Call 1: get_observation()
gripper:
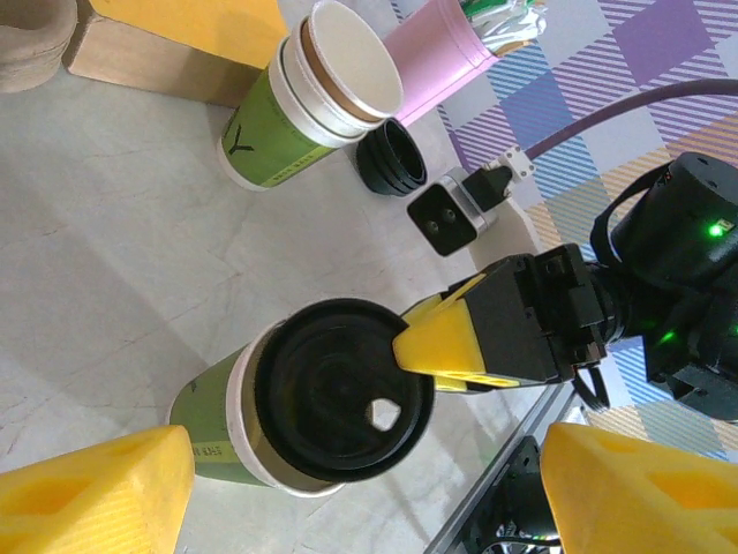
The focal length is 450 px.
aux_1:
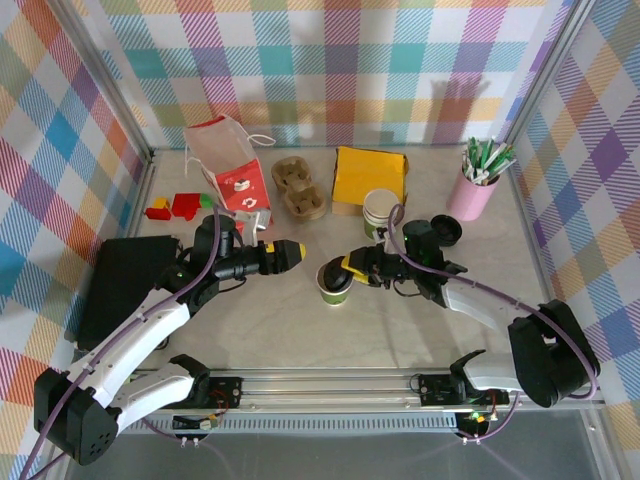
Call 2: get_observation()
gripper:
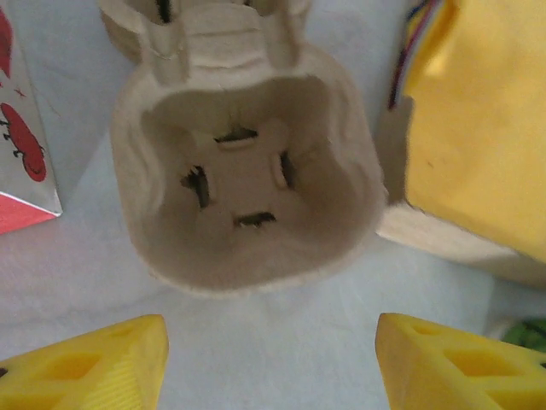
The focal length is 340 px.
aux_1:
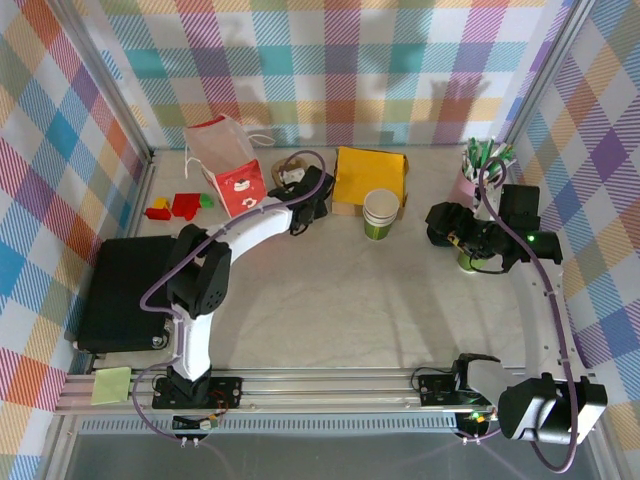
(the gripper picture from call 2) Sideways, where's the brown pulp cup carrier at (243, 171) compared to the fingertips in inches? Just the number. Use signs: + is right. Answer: -0.5
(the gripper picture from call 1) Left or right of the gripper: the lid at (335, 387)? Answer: left
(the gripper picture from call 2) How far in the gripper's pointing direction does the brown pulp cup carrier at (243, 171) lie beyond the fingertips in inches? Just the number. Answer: 3.8
